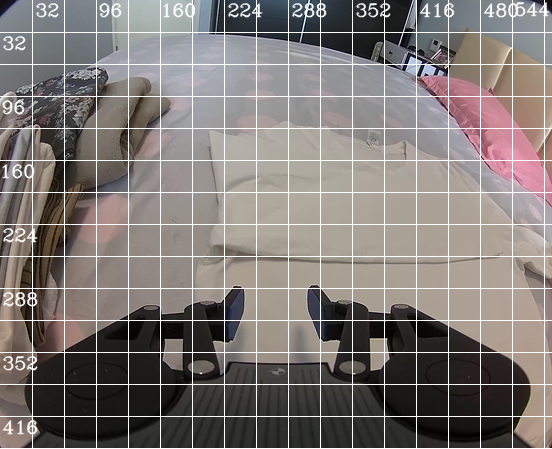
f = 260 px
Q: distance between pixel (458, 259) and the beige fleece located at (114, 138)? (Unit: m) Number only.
0.46
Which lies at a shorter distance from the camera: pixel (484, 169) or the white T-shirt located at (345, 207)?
white T-shirt located at (345, 207)
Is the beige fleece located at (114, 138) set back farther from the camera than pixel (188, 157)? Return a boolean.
false
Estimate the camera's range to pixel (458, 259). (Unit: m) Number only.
0.28
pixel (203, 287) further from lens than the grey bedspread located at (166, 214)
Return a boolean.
false
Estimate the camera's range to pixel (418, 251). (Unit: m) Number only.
0.28
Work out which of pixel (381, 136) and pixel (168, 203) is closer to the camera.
pixel (168, 203)
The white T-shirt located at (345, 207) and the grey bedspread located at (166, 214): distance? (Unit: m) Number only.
0.20
